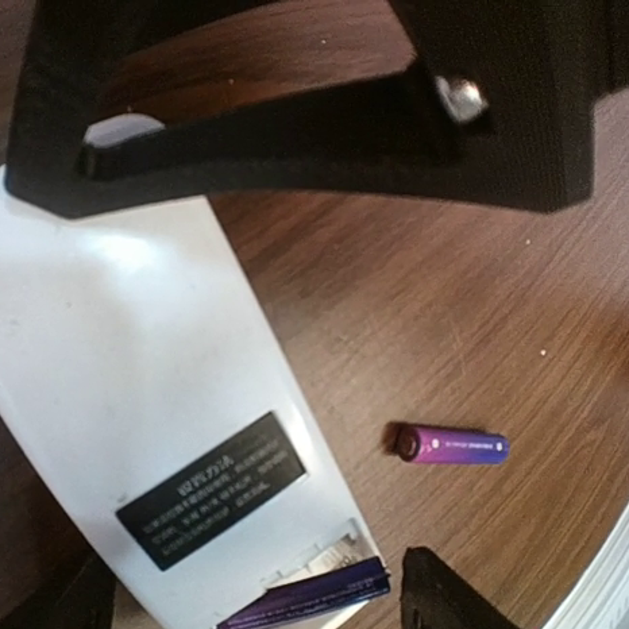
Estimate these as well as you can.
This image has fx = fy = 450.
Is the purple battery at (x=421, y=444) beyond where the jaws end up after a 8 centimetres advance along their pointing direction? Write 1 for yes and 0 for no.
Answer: 0
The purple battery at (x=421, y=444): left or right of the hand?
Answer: right
